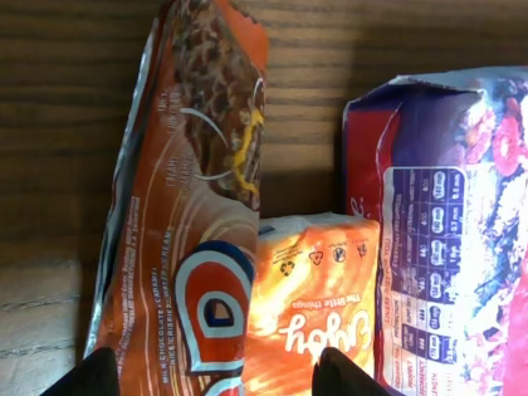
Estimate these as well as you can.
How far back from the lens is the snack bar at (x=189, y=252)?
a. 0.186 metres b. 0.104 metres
b
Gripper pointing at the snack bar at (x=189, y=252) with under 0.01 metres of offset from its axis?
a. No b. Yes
a
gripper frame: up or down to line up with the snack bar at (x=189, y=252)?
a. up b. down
a
